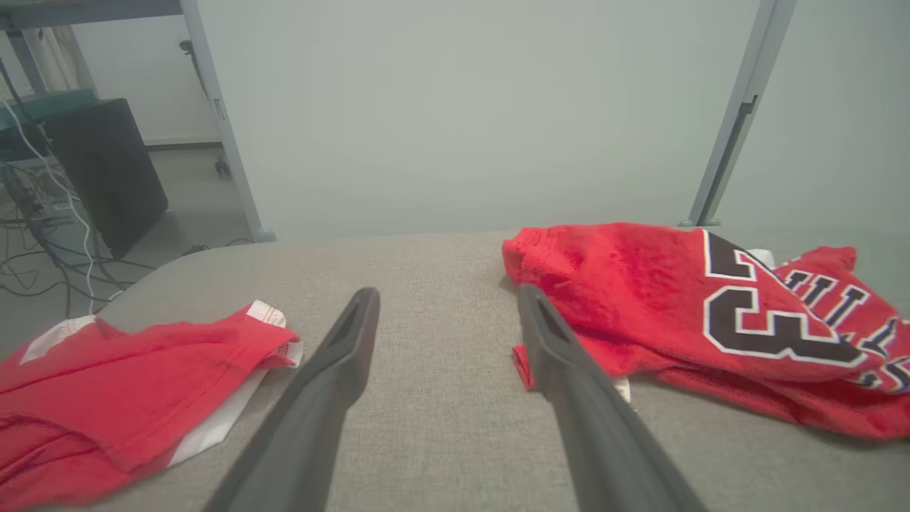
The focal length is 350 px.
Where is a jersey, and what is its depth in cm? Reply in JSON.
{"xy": [782, 340], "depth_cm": 19.6}
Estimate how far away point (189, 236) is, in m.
1.385
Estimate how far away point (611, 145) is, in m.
0.694
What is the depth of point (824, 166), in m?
0.729
